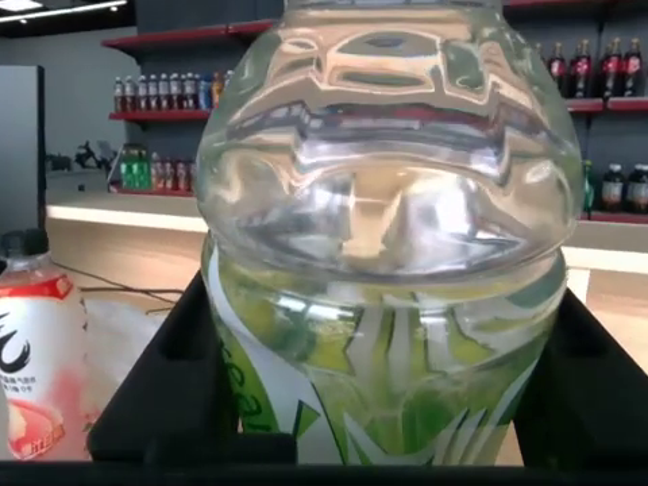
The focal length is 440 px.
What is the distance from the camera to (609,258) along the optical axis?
1.277 ft

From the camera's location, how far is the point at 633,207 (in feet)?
5.159

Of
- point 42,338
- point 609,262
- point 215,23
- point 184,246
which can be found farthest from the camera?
point 215,23

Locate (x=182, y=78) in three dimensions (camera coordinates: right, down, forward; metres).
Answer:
(-0.651, -0.758, 2.047)

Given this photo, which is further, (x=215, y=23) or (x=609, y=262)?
(x=215, y=23)

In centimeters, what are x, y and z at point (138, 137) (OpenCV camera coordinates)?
(-98.2, -56.1, 235.1)

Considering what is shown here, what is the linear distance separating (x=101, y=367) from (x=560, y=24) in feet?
6.637

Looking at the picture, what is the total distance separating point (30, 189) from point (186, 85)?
154.9 cm

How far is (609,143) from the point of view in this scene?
171.3 centimetres

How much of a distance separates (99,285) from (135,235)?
0.414ft

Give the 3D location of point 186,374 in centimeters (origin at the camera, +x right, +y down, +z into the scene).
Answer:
(-2.5, 2.4, 8.1)

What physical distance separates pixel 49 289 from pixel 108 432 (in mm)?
314

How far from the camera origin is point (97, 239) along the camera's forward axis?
2.595 feet

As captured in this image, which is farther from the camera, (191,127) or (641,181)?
(191,127)

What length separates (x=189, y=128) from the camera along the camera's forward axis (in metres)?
2.253

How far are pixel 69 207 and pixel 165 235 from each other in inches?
5.61

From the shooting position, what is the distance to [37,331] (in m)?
0.324

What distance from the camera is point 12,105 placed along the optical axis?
2.088 feet

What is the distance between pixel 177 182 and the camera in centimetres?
206.8

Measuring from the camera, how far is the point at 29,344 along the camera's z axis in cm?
32.3

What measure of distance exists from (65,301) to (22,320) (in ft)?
0.098

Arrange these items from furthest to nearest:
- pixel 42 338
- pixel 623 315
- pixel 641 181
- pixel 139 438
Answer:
pixel 641 181 > pixel 623 315 > pixel 42 338 > pixel 139 438
